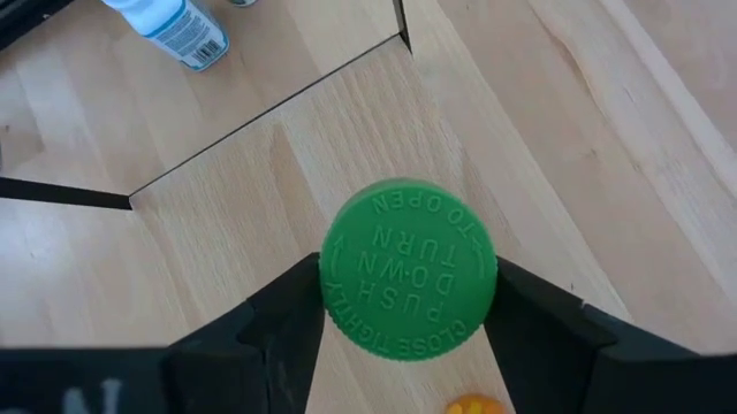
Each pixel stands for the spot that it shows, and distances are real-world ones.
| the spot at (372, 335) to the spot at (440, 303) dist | 1.8 centimetres |
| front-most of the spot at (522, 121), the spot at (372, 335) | The spot at (372, 335) |
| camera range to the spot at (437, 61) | 25.3 centimetres |
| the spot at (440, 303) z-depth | 9.0 centimetres |
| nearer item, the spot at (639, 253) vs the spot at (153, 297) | The spot at (639, 253) |
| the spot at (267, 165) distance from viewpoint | 22.2 centimetres |
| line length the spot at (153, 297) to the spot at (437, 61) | 26.9 centimetres |
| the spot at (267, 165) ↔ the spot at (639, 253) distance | 22.5 centimetres |
